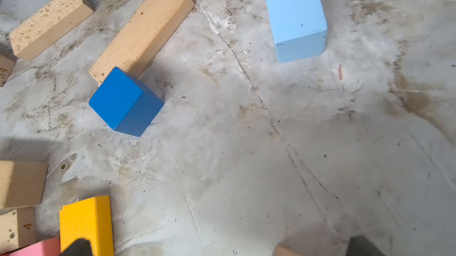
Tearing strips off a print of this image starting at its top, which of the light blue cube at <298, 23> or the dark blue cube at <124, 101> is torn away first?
The light blue cube.
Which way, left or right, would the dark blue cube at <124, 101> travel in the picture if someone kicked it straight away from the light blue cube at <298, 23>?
Left.
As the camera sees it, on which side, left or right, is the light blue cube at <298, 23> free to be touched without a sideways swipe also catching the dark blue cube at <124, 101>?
Right.
